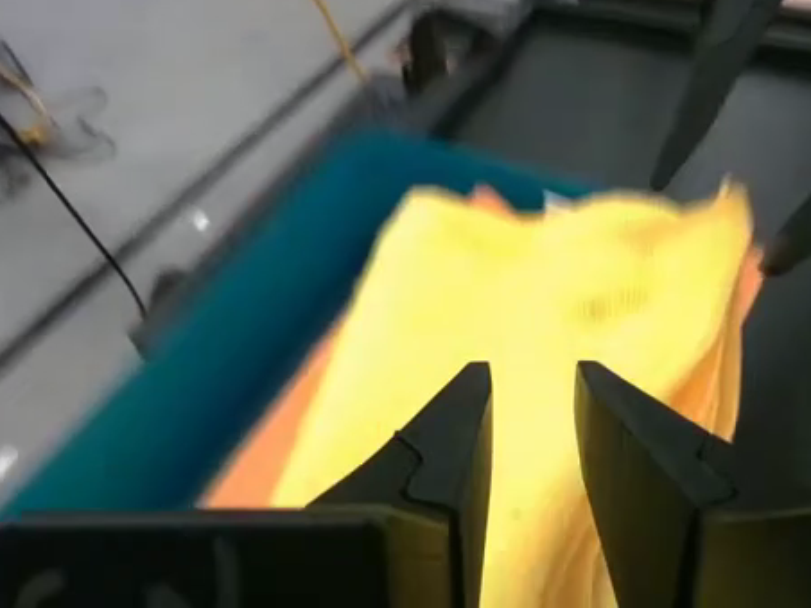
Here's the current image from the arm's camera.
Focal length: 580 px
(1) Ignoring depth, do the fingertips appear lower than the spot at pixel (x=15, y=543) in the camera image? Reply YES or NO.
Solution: NO.
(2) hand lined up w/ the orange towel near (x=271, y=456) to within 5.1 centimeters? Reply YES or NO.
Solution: NO.
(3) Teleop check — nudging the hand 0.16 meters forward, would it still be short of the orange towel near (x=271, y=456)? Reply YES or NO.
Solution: NO.
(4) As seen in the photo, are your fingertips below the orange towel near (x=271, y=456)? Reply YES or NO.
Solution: NO.
